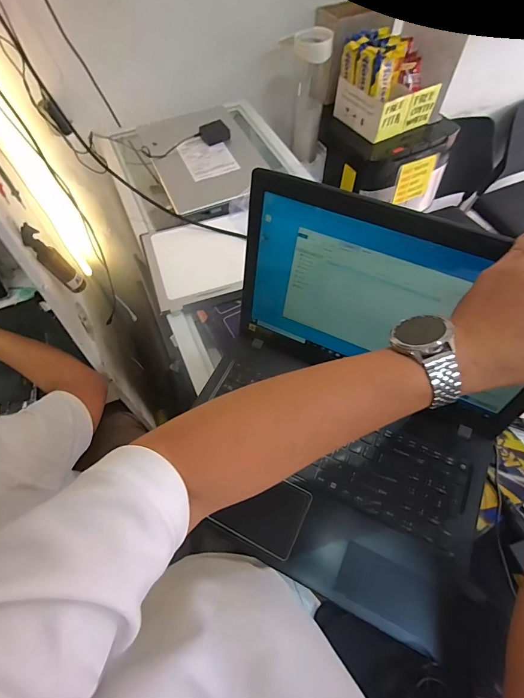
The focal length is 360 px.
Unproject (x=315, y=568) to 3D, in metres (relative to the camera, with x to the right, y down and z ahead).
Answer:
(0.060, 0.248, 0.400)

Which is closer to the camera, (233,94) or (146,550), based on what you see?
(146,550)

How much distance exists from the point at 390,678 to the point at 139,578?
32.3cm

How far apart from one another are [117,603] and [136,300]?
1.127 meters

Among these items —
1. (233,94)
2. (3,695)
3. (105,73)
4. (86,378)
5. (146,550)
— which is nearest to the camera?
(3,695)

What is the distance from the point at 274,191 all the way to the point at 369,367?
0.238 m

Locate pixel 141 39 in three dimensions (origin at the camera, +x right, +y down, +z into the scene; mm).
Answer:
(-316, -807, 933)

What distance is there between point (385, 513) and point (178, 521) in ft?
0.956

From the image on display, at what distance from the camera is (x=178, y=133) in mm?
822

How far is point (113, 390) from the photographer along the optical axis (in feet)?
3.007

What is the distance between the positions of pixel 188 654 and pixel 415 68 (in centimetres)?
125.9

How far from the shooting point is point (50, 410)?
663 mm

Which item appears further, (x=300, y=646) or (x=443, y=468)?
(x=443, y=468)

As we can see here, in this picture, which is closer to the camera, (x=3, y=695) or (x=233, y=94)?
(x=3, y=695)

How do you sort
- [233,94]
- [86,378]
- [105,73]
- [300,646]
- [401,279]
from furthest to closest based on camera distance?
[233,94] → [105,73] → [86,378] → [401,279] → [300,646]

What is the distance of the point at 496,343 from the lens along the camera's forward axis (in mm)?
272

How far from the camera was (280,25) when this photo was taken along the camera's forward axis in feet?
3.138

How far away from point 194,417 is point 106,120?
90.1 cm

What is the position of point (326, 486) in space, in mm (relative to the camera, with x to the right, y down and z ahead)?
(79, 172, 442)

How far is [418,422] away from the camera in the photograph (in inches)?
18.75

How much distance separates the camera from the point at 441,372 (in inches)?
10.64

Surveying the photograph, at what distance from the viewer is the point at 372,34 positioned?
868 millimetres

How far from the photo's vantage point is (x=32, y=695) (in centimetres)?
14.5
